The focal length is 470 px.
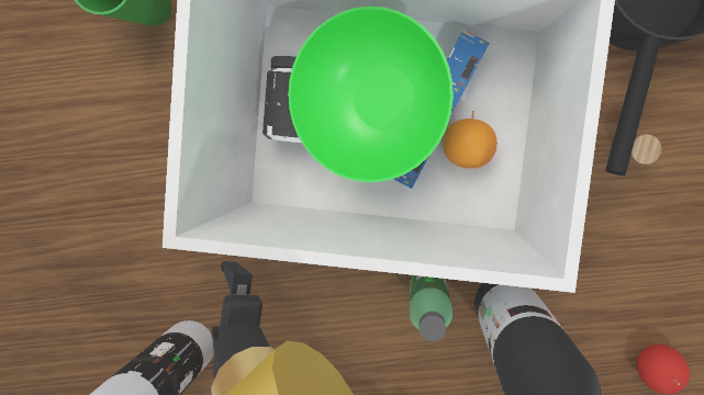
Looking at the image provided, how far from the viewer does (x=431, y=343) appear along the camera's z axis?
690 mm

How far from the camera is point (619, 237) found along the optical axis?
24.92 inches

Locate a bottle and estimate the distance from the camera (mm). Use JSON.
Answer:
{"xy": [538, 365], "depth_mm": 426}

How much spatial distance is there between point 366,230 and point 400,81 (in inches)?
7.34

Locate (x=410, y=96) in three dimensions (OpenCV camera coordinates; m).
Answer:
(0.072, -0.125, 0.563)

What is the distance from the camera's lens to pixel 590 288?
64.9cm

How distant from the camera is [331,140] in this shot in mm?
581

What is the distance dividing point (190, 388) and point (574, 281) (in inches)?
23.02

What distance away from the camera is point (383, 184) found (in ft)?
2.17

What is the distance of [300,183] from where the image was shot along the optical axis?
678 millimetres

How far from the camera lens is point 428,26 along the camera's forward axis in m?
0.62

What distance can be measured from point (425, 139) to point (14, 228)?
2.044 ft

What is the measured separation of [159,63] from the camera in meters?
0.68

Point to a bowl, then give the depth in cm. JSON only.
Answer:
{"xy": [370, 93], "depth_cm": 58.1}

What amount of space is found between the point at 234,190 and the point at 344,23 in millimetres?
251

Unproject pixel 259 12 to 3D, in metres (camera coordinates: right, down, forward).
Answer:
(-0.121, -0.247, 0.624)
